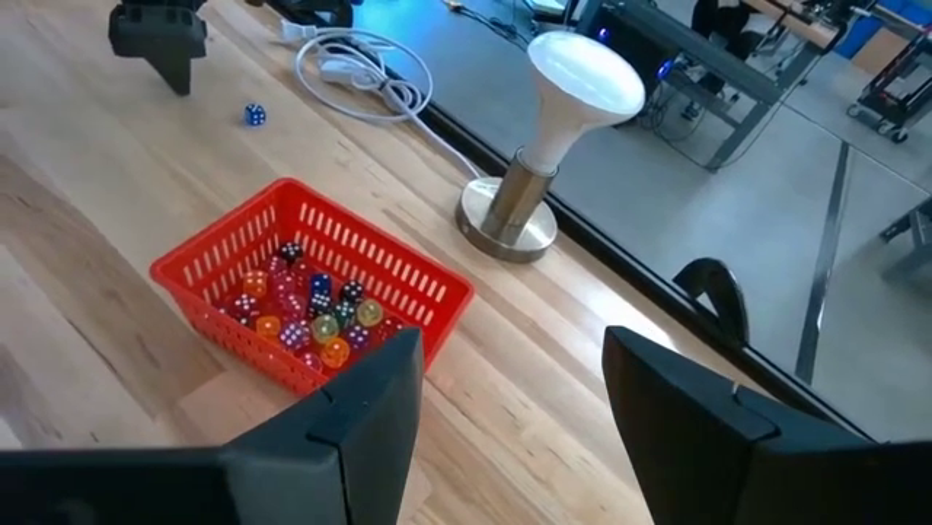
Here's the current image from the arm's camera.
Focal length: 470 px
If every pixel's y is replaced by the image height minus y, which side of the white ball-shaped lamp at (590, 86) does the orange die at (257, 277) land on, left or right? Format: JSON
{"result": "left"}
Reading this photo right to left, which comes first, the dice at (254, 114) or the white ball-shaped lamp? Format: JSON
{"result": "the white ball-shaped lamp"}
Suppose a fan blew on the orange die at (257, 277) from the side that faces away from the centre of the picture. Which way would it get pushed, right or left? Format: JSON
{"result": "right"}
